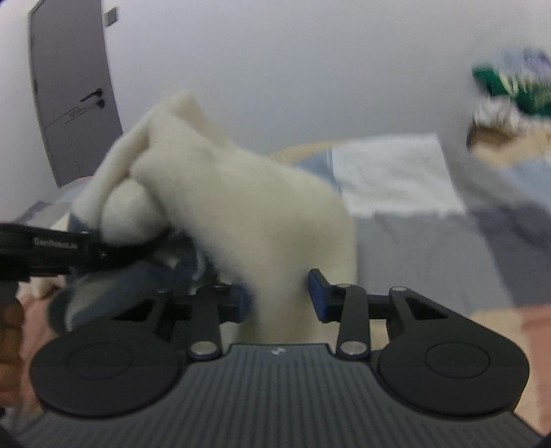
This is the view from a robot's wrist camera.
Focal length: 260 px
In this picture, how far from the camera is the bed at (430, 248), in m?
Approximately 0.270 m.
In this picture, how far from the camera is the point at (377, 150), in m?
Approximately 0.436 m.
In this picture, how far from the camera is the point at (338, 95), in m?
Approximately 0.946 m.
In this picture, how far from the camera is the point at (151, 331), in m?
Approximately 0.061 m.
